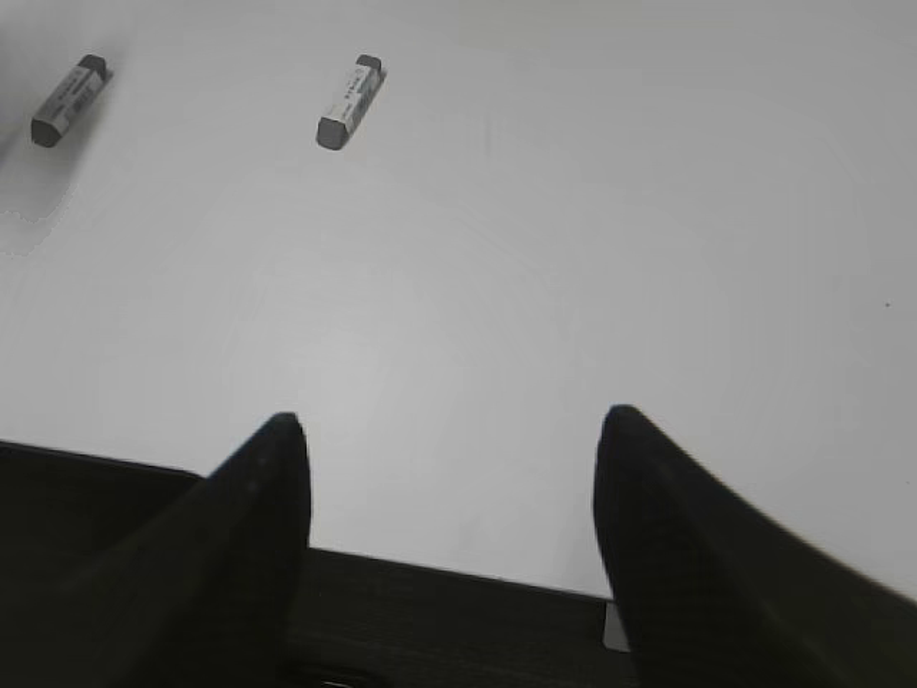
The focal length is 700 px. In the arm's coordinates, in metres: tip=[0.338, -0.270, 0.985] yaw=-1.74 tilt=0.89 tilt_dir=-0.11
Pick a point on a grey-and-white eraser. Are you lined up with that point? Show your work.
Grey-and-white eraser: pixel (341, 118)
Where the gripper would land, going straight down: (482, 588)
Offset right in the picture ≈ -0.074 m
Offset up in the picture ≈ 0.253 m
Picture right, in the arm's axes = (cos(yaw), sin(yaw)) = (cos(-1.74), sin(-1.74)) = (-0.168, -0.986)
Picture up, in the arm's axes = (-sin(yaw), cos(yaw)) = (0.986, -0.168)
Move = offset right × picture right + offset up × picture up = -0.074 × (-0.168, -0.986) + 0.253 × (0.986, -0.168) = (0.262, 0.030) m
New position = tip + move = (0.338, -0.270) + (0.262, 0.030) = (0.600, -0.240) m
Distance to move = √(0.262² + 0.030²) = 0.264 m
Lined up (within 0.02 m)? 0.264 ≥ 0.02, so no
